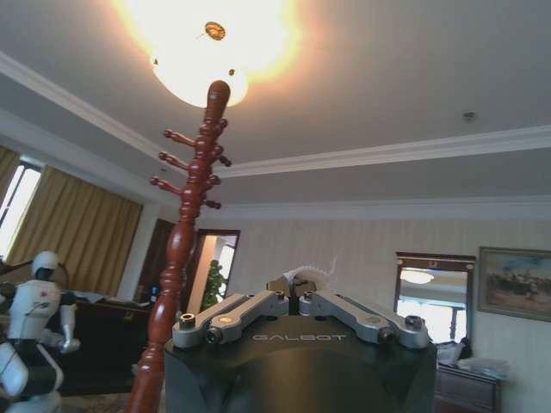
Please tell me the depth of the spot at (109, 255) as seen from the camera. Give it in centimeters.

about 524cm

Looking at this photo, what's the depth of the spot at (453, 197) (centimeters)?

about 347cm

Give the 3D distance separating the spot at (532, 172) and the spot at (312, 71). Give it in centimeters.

about 200cm

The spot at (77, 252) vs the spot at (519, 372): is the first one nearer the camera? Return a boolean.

false

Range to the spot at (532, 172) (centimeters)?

about 274cm

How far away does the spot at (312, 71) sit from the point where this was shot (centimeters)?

about 237cm

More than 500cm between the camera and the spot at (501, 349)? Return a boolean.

false

